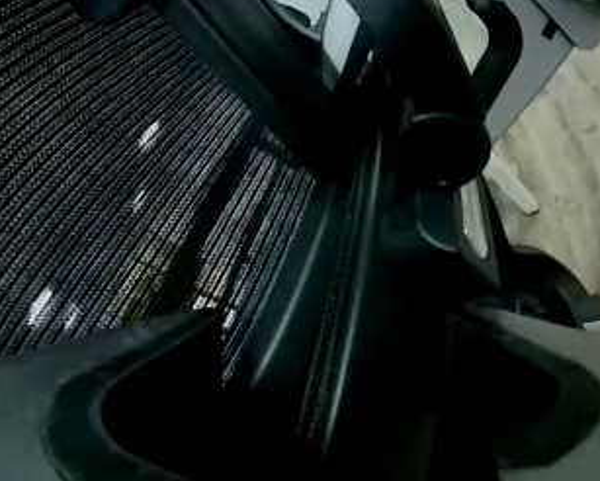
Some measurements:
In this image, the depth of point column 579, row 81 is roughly 1.15 meters.
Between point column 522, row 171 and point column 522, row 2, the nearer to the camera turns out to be point column 522, row 2.
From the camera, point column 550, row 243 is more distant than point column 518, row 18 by 1.07 meters.
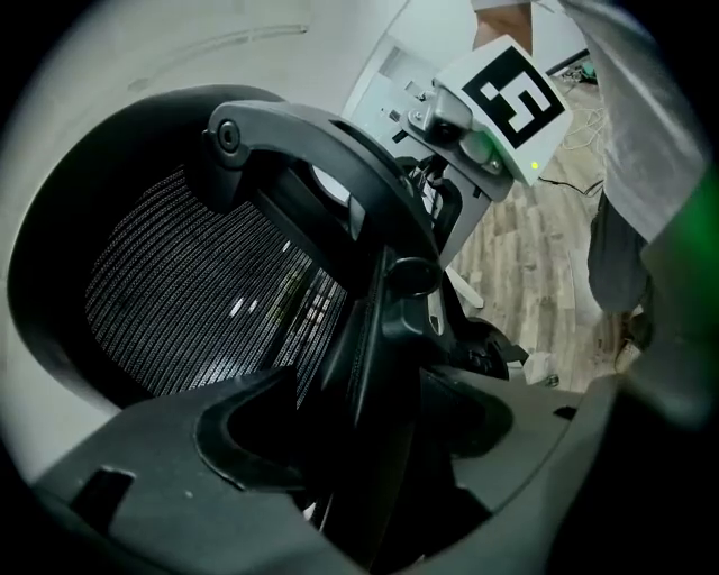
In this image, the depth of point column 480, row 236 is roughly 1.72 meters.
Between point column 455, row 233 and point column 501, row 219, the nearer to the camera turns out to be point column 455, row 233.
